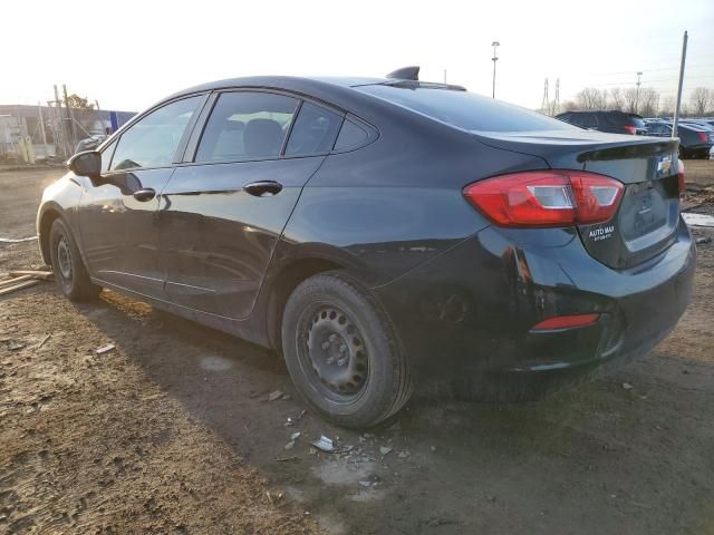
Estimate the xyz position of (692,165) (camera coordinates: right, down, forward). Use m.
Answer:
(10.87, -3.31, 18.69)

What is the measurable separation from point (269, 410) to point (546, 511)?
4.71 ft

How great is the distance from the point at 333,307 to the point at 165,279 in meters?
1.40

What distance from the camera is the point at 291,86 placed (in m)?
2.98

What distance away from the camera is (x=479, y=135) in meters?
2.32

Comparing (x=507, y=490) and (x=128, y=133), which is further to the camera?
(x=128, y=133)

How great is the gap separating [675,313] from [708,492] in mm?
734

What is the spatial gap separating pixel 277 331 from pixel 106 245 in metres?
1.81

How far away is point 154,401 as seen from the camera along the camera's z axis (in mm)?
3096

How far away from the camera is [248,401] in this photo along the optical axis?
308 cm

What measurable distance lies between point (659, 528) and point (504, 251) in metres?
1.12

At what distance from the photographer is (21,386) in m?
3.32

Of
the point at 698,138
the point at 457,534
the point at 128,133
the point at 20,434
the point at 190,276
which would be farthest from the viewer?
the point at 698,138

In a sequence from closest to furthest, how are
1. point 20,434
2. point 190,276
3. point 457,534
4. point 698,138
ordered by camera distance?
point 457,534 → point 20,434 → point 190,276 → point 698,138

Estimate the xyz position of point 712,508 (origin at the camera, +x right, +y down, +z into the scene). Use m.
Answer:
(1.31, 0.89, 2.12)

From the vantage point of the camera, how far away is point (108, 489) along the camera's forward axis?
2.34 m

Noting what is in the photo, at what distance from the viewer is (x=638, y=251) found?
92.7 inches

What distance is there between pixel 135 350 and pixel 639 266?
3057 mm

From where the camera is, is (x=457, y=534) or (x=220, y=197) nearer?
(x=457, y=534)

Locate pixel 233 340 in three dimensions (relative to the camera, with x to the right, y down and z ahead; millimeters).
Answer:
(-846, 502, 3955)

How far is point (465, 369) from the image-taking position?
7.39 feet

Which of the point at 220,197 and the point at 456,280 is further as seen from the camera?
the point at 220,197

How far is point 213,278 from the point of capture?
10.4ft
